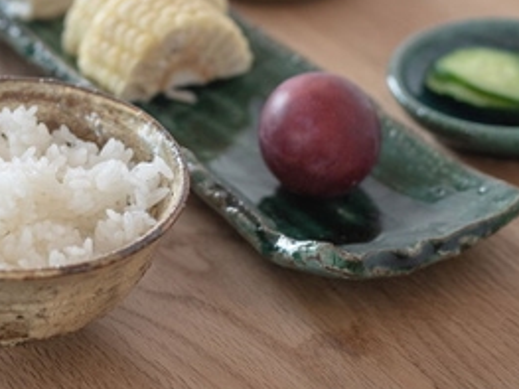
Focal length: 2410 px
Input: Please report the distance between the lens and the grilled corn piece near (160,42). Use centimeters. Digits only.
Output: 84.4
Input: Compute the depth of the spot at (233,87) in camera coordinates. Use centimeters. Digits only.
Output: 87.5
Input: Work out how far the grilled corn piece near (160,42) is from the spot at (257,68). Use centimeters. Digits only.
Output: 5.5
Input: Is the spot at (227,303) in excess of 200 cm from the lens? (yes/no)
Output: no
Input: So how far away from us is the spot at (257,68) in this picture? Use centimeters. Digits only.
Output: 88.4
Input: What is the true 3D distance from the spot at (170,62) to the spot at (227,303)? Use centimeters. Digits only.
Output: 11.1
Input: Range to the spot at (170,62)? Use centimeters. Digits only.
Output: 85.5
